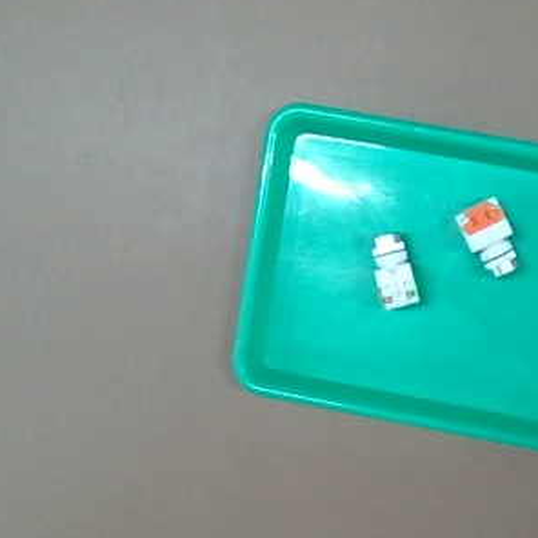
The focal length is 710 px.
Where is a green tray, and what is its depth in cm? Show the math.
Location: (518, 358)
Edges: (422, 423), (472, 135)
Apparent size = √((472 − 422)² + (423 − 135)²) = 292 px
True size ≈ 24.9 cm
Distance = focal length × true size / apparent size = 710 × 24.9 / 292 = 60.5 cm
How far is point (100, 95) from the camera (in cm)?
62.3
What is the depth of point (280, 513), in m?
0.670
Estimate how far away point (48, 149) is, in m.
0.635
